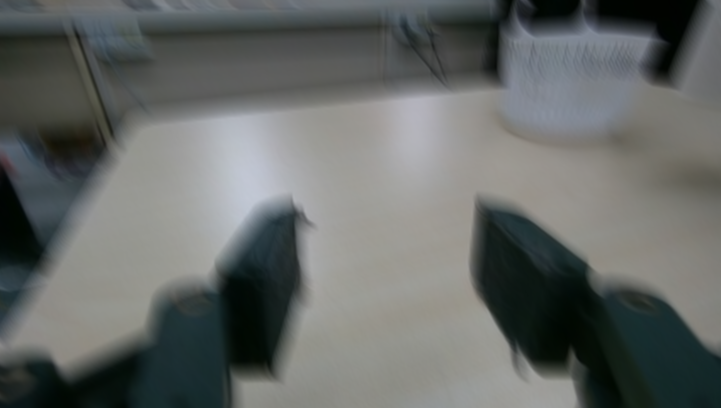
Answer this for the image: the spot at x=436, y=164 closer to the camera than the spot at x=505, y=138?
yes

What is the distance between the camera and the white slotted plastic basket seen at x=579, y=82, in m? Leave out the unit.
0.359

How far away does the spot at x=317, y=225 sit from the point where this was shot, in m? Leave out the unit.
0.250

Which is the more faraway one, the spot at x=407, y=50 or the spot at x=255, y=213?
spot at x=407, y=50

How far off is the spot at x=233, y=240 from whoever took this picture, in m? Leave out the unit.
0.234

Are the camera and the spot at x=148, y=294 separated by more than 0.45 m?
no

